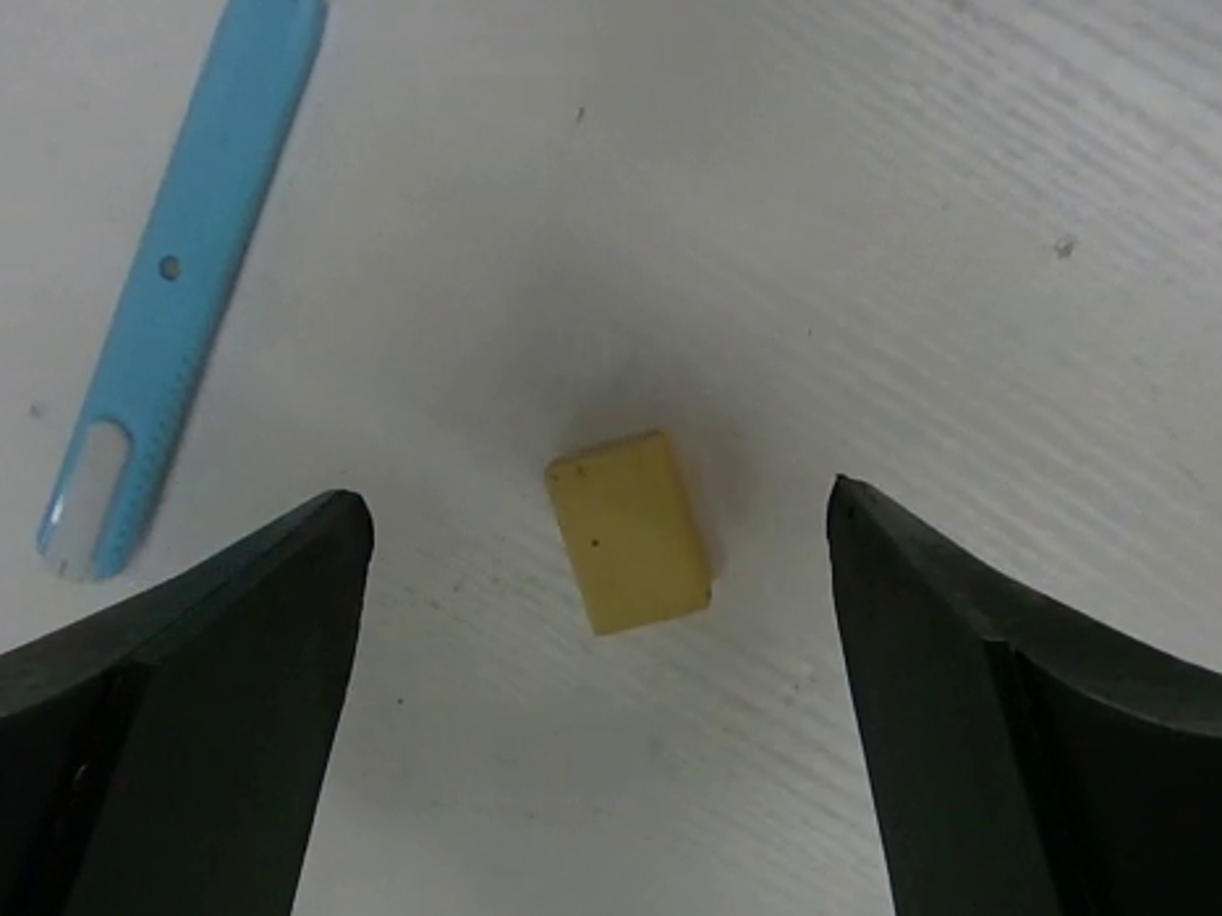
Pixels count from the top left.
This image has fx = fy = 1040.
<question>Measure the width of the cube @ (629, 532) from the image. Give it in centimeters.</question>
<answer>Around 2.4 cm across.</answer>
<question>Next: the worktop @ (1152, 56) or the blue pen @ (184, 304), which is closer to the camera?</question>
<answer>The worktop is in front.</answer>
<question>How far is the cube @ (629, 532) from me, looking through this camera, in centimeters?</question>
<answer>Estimated at 18.5 cm.</answer>
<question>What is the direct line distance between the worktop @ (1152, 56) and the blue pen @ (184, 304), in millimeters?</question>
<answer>The distance is about 177 mm.</answer>
